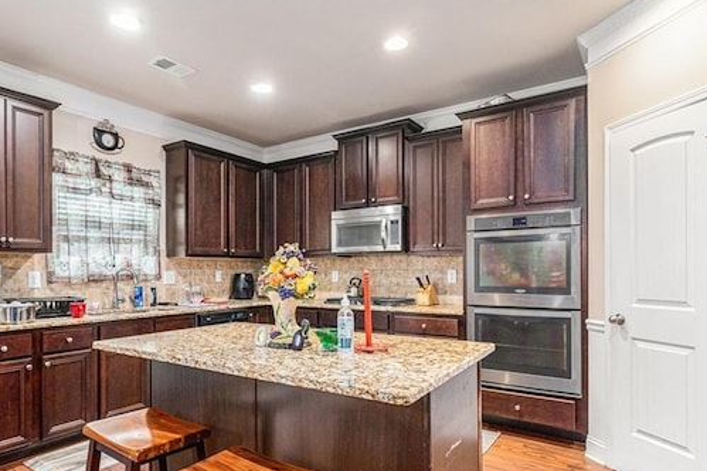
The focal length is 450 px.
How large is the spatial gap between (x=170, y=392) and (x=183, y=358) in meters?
0.48

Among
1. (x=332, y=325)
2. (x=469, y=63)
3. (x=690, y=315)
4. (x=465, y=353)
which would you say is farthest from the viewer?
(x=332, y=325)

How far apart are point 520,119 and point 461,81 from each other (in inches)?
24.0

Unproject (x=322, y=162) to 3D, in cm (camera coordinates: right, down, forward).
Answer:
(-36, -81, 497)

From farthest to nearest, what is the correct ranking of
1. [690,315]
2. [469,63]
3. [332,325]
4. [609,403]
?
[332,325], [469,63], [609,403], [690,315]

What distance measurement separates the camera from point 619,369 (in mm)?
2847

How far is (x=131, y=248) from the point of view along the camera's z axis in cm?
408

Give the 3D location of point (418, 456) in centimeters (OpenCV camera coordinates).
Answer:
(21, 74, 149)

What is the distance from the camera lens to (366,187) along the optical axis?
4.55m

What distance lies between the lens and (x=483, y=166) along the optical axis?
12.2 feet

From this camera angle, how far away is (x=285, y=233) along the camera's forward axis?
5191mm

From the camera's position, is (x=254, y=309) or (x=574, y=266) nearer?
(x=574, y=266)

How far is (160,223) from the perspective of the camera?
4.39 metres

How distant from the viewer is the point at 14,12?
250 centimetres

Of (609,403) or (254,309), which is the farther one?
(254,309)

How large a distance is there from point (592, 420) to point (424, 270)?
1.96m

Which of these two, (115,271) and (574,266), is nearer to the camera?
(574,266)

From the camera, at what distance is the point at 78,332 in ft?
10.0

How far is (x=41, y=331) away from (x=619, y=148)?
3931 mm

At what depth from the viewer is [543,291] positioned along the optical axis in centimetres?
336

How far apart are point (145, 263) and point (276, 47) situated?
8.03 feet

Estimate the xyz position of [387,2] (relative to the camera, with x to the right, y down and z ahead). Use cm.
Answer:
(18, -133, 261)

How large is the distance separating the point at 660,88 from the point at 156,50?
315cm
